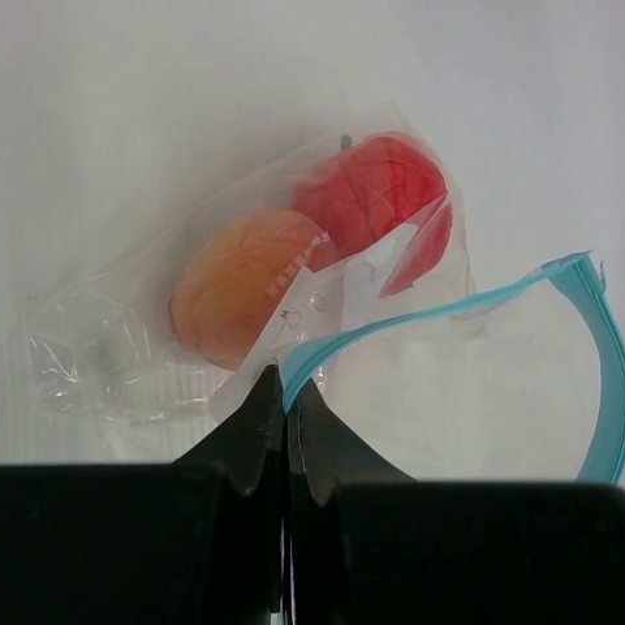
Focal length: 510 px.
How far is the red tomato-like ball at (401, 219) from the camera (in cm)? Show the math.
Physical size ≈ 6.2 cm
Endpoints: (334, 156), (441, 258)
Size in the image = √((441 − 334)² + (258 − 156)²) = 148 px
Distance = focal length × physical size ÷ size in the image = 510 × 6.2 ÷ 148 = 21.4 cm
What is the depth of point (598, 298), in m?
0.373
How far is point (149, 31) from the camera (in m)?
0.209
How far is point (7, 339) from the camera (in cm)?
17.9
